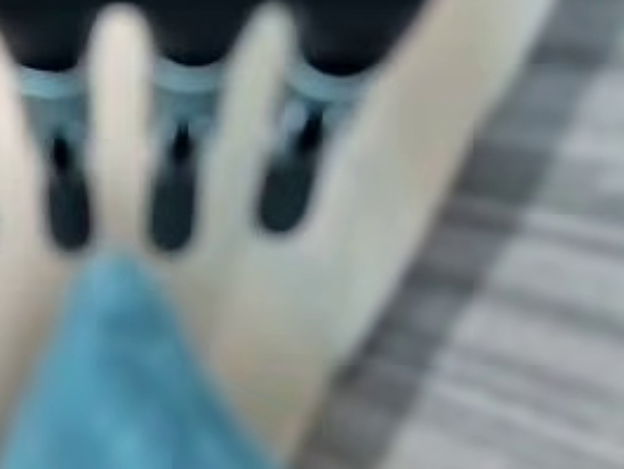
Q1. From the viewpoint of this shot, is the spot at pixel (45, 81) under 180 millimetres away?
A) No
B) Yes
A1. B

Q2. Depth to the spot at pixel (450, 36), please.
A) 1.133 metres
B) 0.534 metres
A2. B

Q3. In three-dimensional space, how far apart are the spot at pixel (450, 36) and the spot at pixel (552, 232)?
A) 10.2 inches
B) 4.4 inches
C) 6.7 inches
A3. C

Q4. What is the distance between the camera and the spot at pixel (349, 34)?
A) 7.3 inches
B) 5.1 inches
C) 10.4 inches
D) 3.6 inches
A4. D

